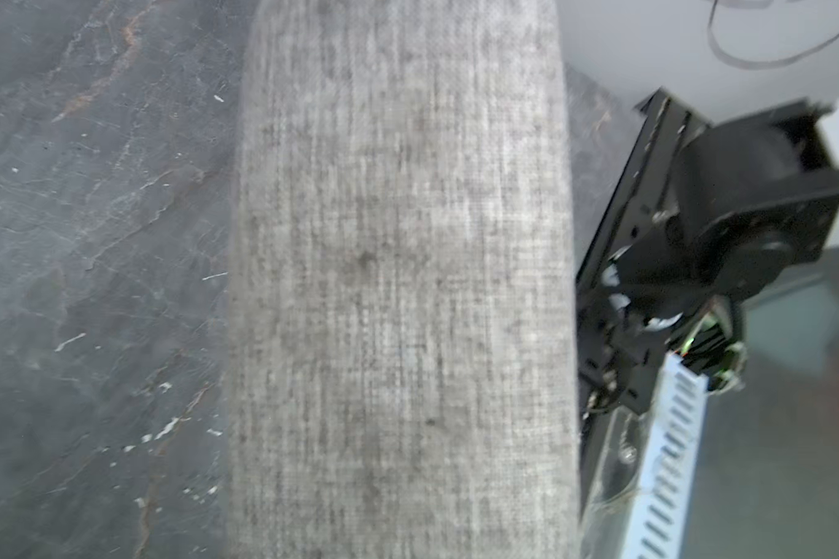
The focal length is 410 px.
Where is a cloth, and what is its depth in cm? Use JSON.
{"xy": [402, 553], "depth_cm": 6.1}
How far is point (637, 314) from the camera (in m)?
0.332
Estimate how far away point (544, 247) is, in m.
0.064
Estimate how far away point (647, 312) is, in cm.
33.2
